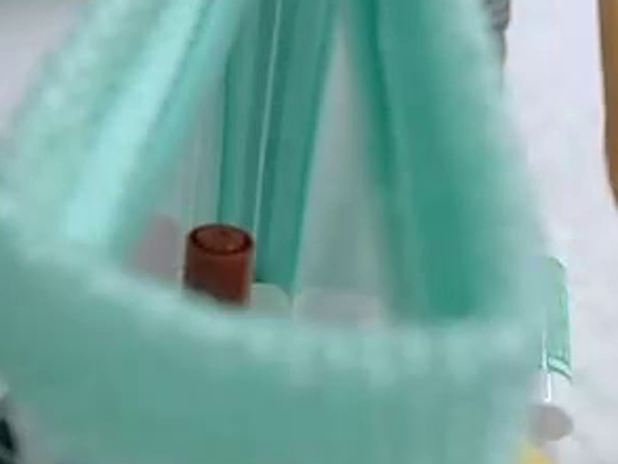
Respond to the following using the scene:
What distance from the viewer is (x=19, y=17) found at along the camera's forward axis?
442 mm

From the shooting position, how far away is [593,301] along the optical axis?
13.37 inches

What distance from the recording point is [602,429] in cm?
30.3

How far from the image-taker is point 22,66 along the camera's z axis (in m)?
0.41

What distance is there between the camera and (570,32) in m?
0.46

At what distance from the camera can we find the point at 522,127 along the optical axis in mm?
406

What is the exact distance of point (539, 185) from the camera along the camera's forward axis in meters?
0.38
